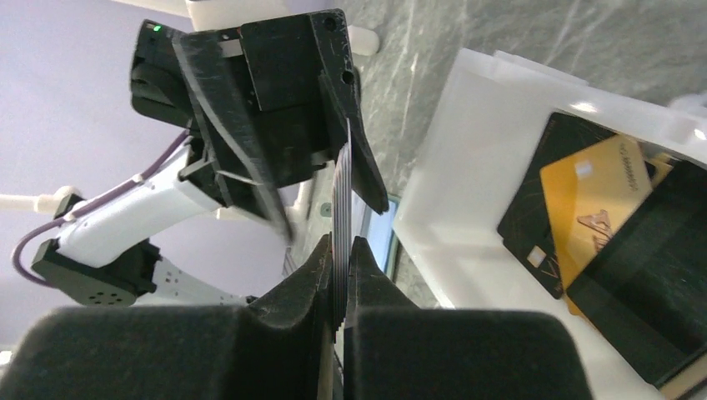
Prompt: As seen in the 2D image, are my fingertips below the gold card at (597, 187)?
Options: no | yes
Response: yes

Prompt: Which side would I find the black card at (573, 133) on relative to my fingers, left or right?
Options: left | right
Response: right

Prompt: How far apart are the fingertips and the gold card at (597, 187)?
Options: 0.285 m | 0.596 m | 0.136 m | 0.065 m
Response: 0.136 m

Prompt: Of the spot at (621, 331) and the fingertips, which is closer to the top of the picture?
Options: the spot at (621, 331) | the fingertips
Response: the fingertips

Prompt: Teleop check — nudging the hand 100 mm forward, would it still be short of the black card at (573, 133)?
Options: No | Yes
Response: No

